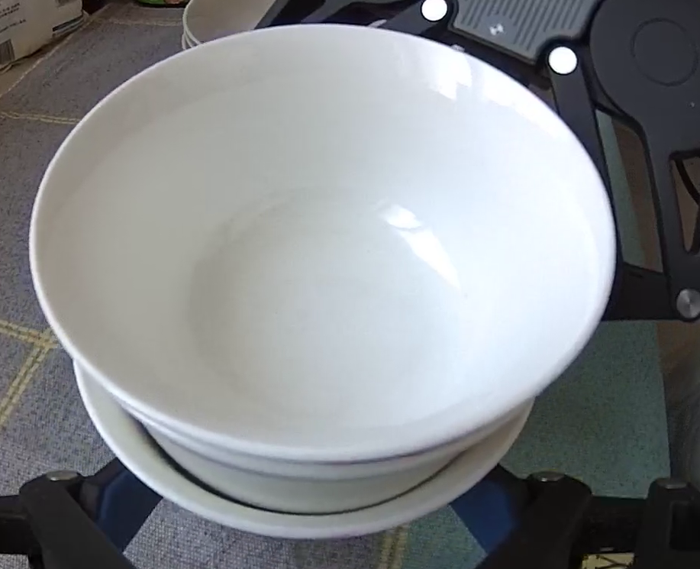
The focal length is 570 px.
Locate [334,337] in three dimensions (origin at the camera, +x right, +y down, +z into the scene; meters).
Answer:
(-0.003, 0.012, 0.129)

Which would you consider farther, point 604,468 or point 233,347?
point 604,468

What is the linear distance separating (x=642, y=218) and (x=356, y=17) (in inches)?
8.85

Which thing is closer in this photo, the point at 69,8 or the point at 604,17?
the point at 604,17

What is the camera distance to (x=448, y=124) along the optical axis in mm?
130

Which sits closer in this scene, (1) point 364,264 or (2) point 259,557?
(1) point 364,264

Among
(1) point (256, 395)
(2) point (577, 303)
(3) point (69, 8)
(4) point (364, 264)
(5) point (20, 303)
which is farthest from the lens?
(3) point (69, 8)

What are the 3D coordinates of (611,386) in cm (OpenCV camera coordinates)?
(11.3, 4.2, 22.3)

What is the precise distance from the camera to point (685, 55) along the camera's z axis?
0.379 feet

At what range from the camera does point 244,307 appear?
0.429 feet

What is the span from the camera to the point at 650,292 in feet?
0.419

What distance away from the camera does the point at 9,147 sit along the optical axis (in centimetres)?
29.5

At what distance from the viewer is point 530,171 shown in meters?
0.116

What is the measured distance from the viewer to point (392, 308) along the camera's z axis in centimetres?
13.4

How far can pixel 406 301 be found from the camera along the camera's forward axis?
13.5 centimetres

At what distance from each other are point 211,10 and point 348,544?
0.326 meters

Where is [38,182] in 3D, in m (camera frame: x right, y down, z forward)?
(-0.169, -0.058, 0.275)

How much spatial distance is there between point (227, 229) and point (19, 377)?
129 millimetres

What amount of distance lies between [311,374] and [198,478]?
3.5cm

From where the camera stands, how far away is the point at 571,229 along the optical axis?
0.338ft

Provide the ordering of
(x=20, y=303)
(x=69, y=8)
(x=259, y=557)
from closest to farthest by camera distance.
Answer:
(x=259, y=557)
(x=20, y=303)
(x=69, y=8)

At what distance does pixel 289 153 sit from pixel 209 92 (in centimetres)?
2.6

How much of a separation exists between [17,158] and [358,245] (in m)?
0.253
